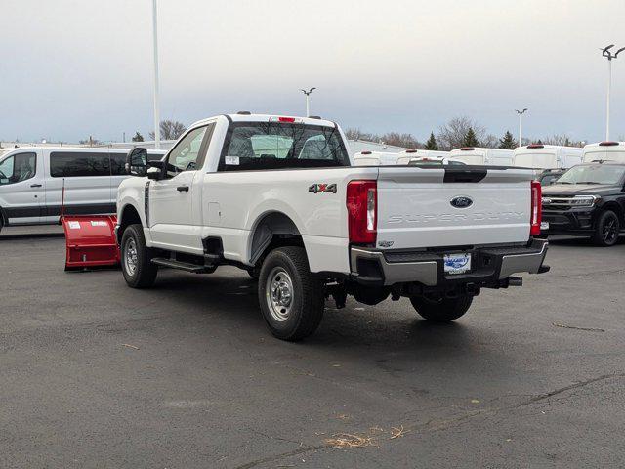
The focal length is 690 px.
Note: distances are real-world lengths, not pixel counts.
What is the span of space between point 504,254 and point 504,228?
336 millimetres

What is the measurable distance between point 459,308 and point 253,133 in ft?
10.1

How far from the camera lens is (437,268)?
5.70m

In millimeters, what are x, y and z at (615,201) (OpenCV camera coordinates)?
(6866, -741, 15734)

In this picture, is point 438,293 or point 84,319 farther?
point 84,319

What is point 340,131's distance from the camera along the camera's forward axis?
884 cm

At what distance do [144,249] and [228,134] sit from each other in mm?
2370

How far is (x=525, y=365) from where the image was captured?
5883 mm

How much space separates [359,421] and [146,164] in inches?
215

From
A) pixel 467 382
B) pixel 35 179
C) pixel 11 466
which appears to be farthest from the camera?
pixel 35 179

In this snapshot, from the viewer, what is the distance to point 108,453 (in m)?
3.96

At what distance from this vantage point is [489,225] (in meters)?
6.30

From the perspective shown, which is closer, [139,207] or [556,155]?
[139,207]

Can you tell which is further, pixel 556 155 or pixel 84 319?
pixel 556 155

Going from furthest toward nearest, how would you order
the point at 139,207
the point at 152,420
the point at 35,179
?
the point at 35,179, the point at 139,207, the point at 152,420

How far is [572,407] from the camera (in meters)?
4.79

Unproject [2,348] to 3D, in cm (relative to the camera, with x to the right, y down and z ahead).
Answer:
(-284, 104, 636)

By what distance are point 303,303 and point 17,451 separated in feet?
9.28

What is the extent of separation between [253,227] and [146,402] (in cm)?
243

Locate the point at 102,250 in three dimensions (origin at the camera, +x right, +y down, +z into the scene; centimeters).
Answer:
(-357, 27, 1179)

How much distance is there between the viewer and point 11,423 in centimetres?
443

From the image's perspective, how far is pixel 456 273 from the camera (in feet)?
19.7

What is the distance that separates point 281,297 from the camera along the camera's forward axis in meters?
6.68
